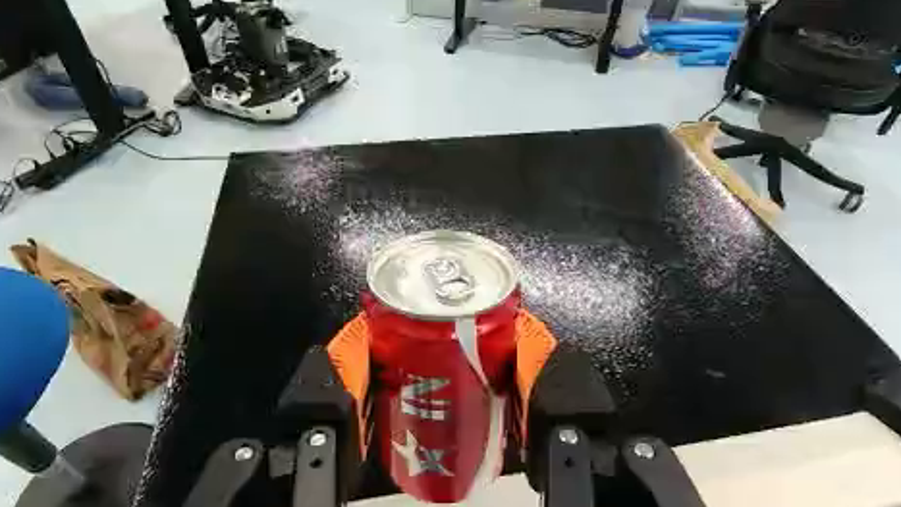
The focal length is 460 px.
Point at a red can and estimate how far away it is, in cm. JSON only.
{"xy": [444, 286], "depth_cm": 16.5}
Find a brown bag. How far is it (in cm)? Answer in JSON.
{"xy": [122, 336], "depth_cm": 97.8}
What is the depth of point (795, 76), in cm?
151.1
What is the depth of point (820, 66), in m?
1.463
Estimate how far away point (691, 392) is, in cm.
28.0
